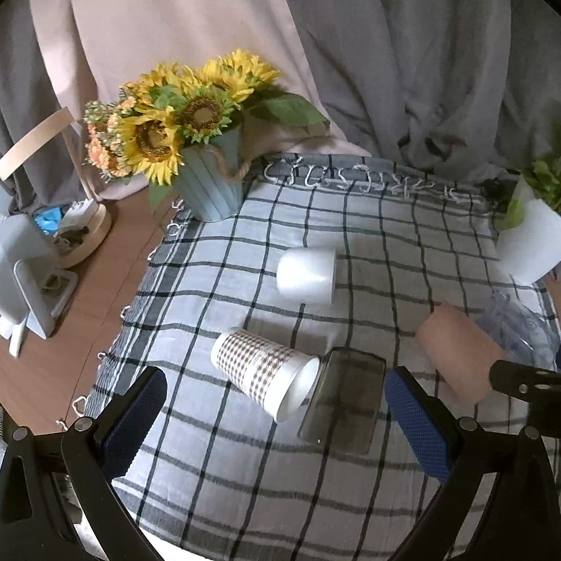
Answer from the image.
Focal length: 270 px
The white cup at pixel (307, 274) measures 6.6 cm across.
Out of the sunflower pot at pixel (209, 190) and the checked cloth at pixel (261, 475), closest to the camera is the checked cloth.
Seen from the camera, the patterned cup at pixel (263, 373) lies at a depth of 22.6 cm.
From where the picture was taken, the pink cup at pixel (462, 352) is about 21.7 cm away.
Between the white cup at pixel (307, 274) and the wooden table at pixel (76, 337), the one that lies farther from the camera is the wooden table.
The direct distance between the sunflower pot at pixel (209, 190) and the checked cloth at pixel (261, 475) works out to 38.6 cm.
